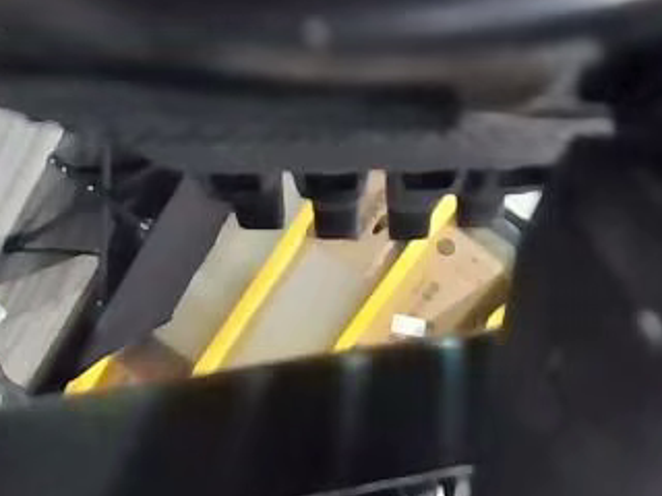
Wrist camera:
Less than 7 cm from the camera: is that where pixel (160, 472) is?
no
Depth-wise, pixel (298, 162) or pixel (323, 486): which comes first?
pixel (298, 162)
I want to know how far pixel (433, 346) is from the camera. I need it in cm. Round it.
13
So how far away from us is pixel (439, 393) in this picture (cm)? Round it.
12
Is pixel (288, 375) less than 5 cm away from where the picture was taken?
no
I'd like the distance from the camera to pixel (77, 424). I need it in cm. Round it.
11
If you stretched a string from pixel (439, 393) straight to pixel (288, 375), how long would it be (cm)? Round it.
3
